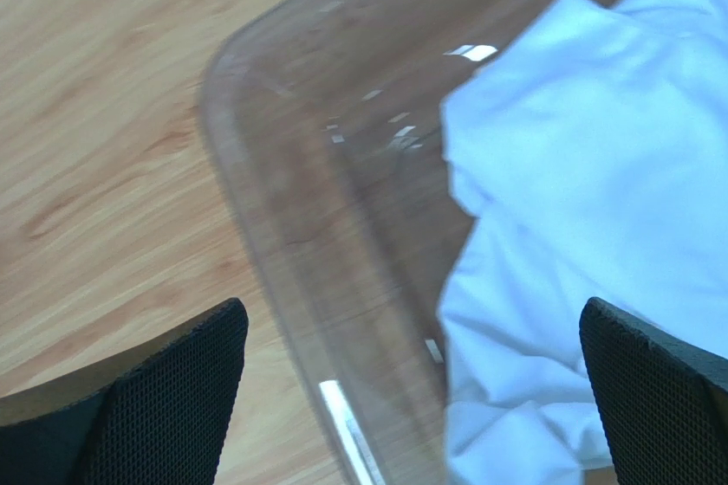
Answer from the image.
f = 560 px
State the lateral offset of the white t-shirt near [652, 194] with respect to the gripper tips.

Right by 0.117 m

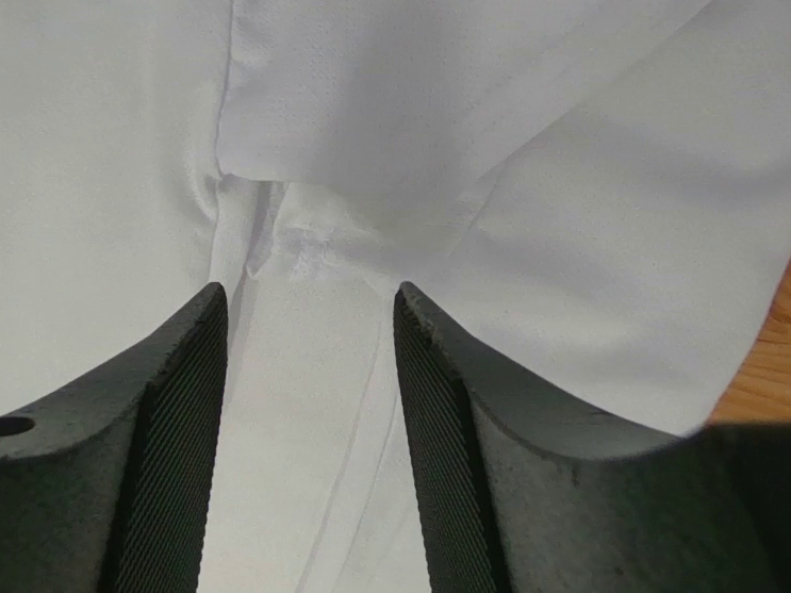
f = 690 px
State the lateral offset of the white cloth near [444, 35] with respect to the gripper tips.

Right by 0.034 m

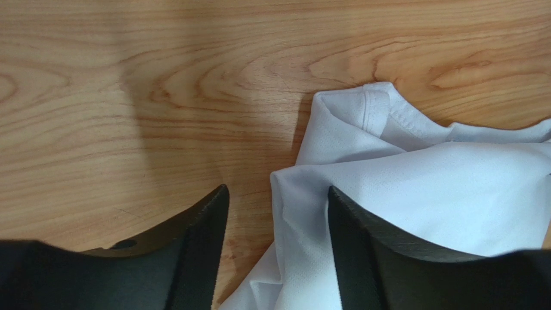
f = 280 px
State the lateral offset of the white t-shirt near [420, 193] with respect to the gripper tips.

Right by 0.080 m

